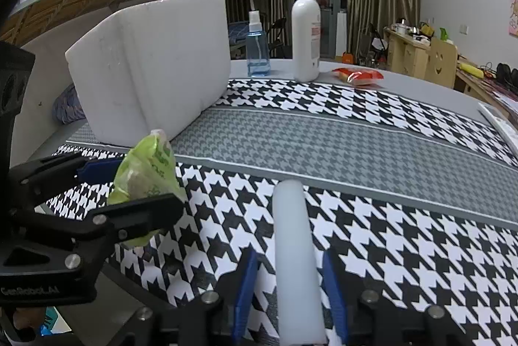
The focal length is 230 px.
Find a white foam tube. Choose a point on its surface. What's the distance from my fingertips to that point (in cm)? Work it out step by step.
Where the fingertips would meet: at (291, 258), depth ≈ 12.9 cm
White foam tube: at (298, 282), depth ≈ 11.0 cm
Forward = object depth - fingertip depth = 11.0 - 12.9 = -1.9 cm
Right of the fingertips ≈ 0.3 cm
Down from the fingertips ≈ 0.8 cm
Total distance = sqrt(forward^2 + right^2 + down^2) = sqrt((-1.9)^2 + 0.3^2 + 0.8^2) = 2.1 cm
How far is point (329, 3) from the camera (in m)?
2.635
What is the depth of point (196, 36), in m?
0.204
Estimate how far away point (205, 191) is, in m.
0.173
